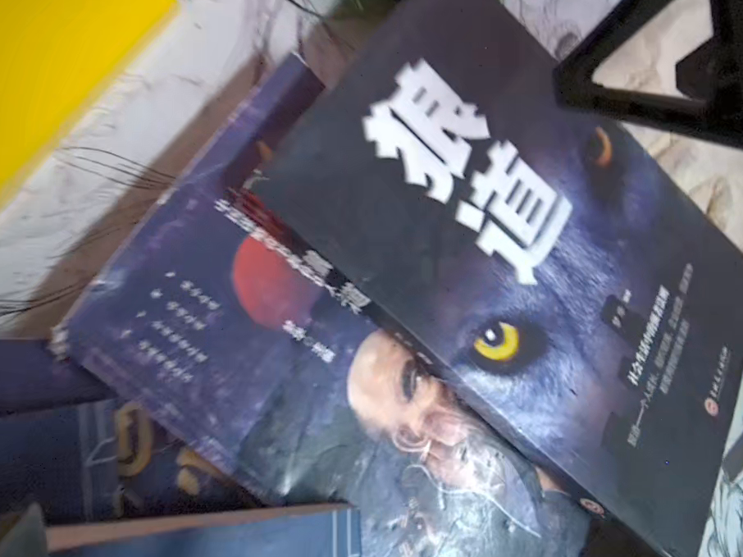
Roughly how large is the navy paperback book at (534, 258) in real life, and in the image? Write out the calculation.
Real span ≈ 21.3 cm
Edges: (348, 70), (722, 447)
Span in the image = √((722 - 348)² + (447 - 70)²) = 531 px
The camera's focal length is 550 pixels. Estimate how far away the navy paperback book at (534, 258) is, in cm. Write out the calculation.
Depth = focal length × real span / span in the image = 550 × 21.3 / 531 = 22.1 cm
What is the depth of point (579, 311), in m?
0.230
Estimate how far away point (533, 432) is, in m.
0.207
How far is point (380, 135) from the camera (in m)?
0.223
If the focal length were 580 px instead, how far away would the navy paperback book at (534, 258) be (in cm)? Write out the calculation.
Depth = focal length × real span / span in the image = 580 × 21.3 / 531 = 23.3 cm
